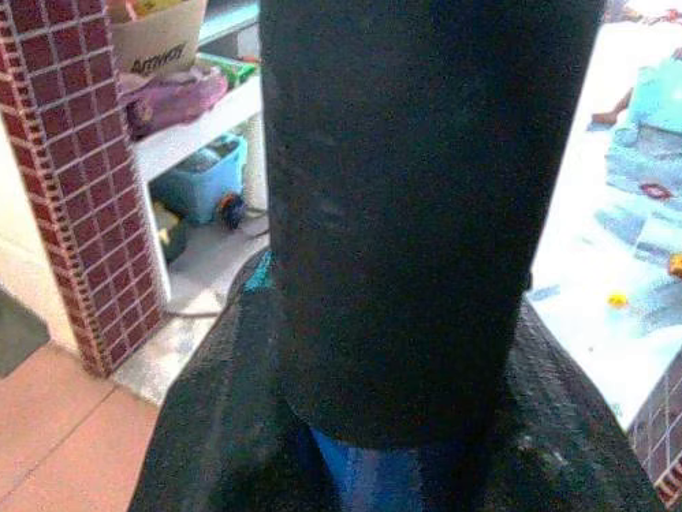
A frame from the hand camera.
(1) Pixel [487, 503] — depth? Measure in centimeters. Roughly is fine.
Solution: Roughly 6 centimeters from the viewpoint.
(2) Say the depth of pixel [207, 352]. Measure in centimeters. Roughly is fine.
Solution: That's 7 centimeters.
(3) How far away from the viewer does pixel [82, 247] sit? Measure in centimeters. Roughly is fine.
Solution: Its depth is about 90 centimeters.
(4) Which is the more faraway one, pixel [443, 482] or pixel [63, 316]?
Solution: It's pixel [63, 316].
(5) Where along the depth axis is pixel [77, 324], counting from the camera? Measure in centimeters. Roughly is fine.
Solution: 99 centimeters.
